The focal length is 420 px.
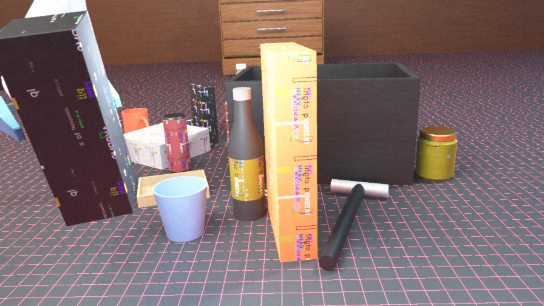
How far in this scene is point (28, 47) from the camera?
33.9 centimetres

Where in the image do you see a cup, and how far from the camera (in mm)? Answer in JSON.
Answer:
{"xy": [183, 209], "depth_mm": 658}

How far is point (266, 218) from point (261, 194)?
0.05 metres

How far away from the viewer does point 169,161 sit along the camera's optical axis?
0.98m

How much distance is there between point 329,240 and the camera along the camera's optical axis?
24.66 inches

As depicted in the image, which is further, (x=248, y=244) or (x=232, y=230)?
(x=232, y=230)

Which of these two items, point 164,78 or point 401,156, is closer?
point 401,156

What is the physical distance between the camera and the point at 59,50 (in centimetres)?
34.5

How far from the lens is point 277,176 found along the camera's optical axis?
0.57m

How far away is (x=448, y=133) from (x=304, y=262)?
447mm

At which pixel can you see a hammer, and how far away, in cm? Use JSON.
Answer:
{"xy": [347, 216], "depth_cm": 69.5}

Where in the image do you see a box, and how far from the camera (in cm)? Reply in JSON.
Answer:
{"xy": [204, 108], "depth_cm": 115.5}

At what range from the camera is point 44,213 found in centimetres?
80.8

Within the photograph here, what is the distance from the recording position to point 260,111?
858mm

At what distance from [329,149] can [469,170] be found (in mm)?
328

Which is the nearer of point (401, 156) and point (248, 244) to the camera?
point (248, 244)

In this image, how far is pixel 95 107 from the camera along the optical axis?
376 millimetres

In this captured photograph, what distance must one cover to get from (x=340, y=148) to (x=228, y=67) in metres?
1.75

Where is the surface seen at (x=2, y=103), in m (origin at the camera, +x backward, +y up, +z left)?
(-0.434, 0.051, 0.278)

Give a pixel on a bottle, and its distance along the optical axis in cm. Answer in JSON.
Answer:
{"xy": [246, 161], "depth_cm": 70.9}

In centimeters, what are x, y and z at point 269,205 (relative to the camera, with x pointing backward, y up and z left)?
(-75.3, -9.4, 0.5)
